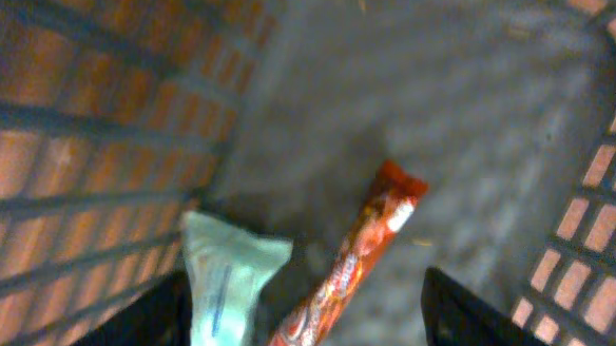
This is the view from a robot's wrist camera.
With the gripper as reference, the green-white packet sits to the left.
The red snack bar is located 16.2 cm from the end effector's fingertips.
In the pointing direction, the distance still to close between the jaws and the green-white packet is 11.8 cm.
